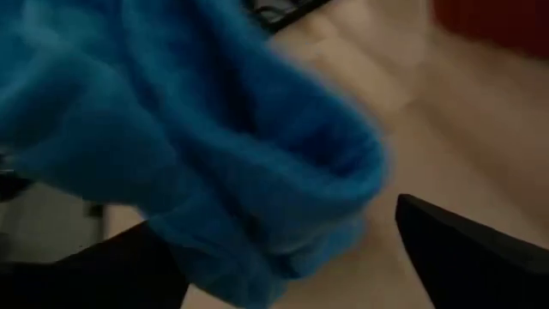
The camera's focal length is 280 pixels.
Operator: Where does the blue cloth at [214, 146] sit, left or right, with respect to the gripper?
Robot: I'm going with left.
